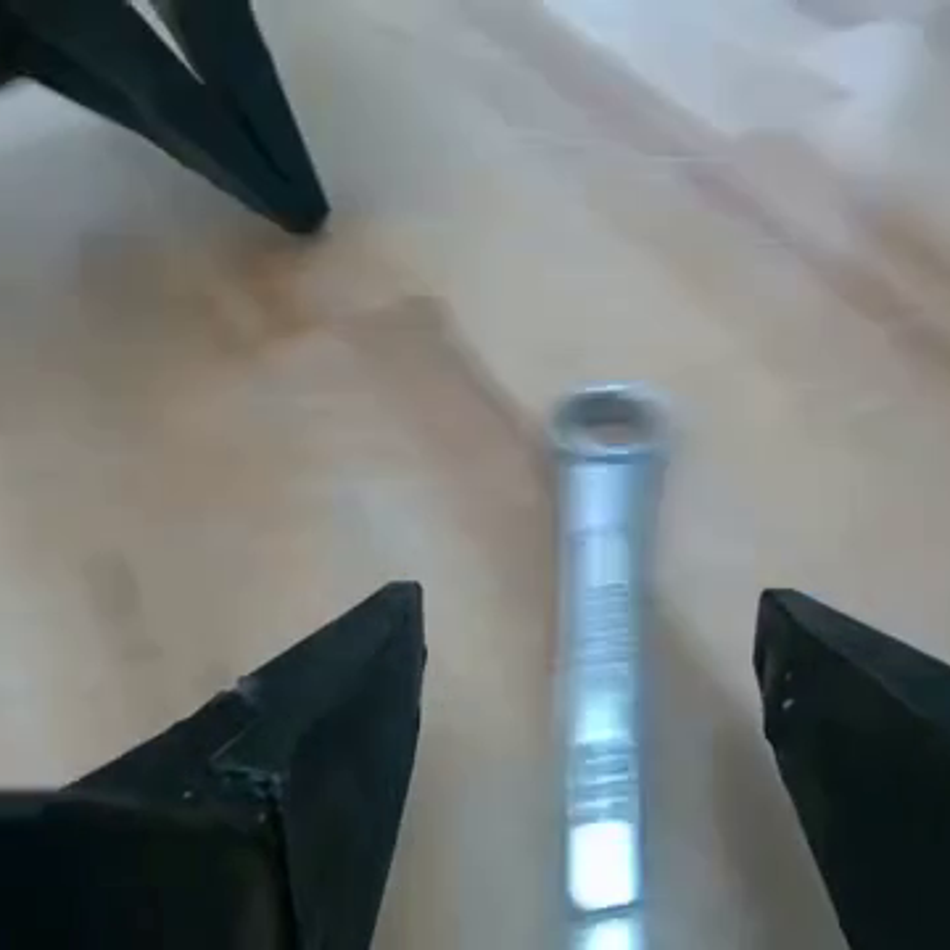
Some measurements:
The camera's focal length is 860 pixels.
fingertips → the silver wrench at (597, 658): 2 centimeters.
